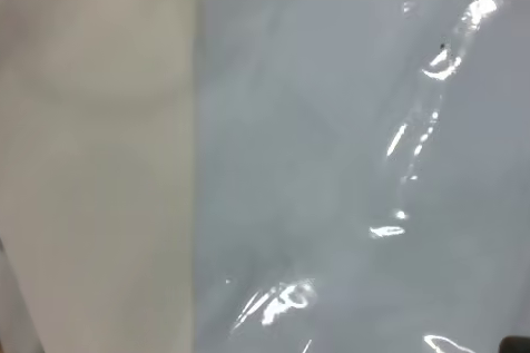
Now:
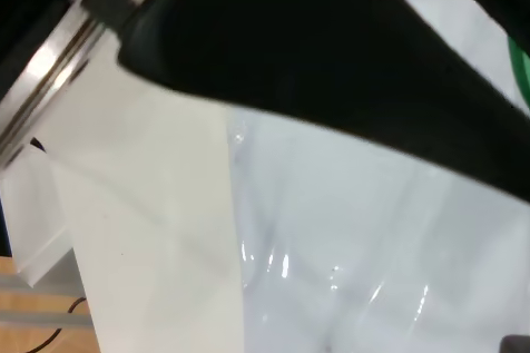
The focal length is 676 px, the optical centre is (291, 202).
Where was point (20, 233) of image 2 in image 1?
[10, 326]
